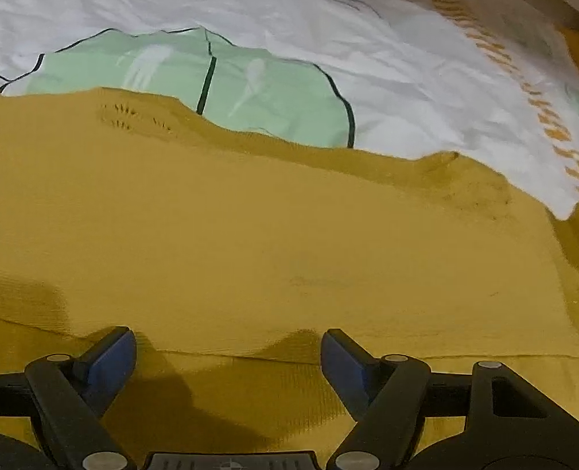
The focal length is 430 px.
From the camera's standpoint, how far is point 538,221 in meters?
0.262

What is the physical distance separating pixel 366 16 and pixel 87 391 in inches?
19.07

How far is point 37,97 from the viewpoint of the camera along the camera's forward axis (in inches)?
8.18

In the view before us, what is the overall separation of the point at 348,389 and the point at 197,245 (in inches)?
3.26

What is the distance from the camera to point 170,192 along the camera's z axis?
18.2cm

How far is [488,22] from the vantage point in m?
0.672

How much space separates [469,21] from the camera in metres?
0.625

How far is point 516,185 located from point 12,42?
1.292 ft

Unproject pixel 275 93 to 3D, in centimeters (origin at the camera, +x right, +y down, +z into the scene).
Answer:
(-0.7, -9.0, 26.3)

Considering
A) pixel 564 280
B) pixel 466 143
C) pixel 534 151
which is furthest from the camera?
pixel 534 151

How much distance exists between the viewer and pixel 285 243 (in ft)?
0.587

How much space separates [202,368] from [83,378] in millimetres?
48

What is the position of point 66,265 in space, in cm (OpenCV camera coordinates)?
(-8.0, 1.1, 14.0)

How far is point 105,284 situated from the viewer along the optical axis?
0.462ft

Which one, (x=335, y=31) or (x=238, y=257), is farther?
(x=335, y=31)

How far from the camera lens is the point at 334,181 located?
0.216 meters

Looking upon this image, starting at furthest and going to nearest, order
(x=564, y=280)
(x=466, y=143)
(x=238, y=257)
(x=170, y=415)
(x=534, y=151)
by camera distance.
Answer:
(x=534, y=151), (x=466, y=143), (x=564, y=280), (x=238, y=257), (x=170, y=415)

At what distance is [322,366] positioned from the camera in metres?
0.138

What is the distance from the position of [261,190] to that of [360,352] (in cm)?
10.0

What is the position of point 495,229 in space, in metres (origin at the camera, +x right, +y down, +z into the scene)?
(0.122, -0.003, 0.232)

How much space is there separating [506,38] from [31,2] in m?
0.736

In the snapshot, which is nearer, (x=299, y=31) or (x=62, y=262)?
(x=62, y=262)

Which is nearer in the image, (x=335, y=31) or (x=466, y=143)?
(x=466, y=143)
